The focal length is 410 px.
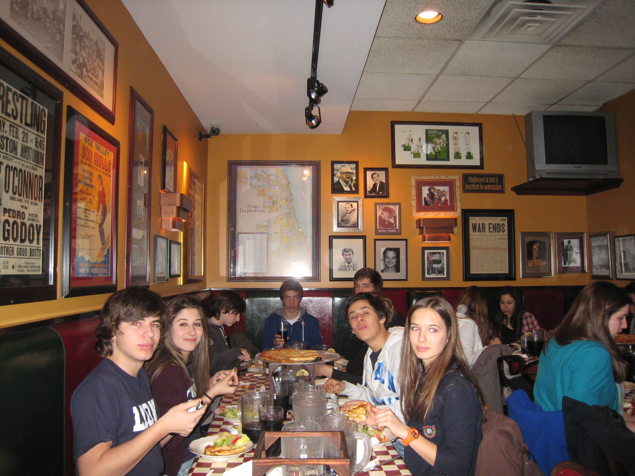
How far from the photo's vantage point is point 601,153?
5016 millimetres

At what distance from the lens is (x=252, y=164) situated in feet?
17.0

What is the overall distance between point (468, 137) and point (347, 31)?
2968 millimetres

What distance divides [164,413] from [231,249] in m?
3.40

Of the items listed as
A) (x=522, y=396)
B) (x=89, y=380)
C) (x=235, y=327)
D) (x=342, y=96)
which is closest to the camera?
(x=89, y=380)

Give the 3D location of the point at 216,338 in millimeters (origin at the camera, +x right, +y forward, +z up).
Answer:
(-764, 3139, -761)

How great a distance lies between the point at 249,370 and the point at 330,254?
7.86ft

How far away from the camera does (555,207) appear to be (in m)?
5.47

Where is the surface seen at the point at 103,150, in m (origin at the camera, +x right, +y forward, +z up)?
(-1.21, 2.34, 0.49)

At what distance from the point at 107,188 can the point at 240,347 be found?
6.48 ft

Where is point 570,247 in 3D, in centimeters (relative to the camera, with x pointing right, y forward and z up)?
(333, 545, -12)

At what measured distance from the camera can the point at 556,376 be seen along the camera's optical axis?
204cm

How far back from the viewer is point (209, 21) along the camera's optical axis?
2812 mm

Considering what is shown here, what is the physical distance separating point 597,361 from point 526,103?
414cm

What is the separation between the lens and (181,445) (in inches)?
69.7

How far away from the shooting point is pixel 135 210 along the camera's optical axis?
9.19 ft

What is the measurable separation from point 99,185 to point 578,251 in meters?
5.63

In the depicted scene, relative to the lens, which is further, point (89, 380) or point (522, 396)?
point (522, 396)

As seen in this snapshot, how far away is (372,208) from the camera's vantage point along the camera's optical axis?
5.21 metres

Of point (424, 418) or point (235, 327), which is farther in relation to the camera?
point (235, 327)

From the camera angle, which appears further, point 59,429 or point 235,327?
point 235,327

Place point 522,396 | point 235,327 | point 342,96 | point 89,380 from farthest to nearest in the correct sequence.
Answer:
point 235,327 → point 342,96 → point 522,396 → point 89,380

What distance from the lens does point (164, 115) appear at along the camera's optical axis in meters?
3.49
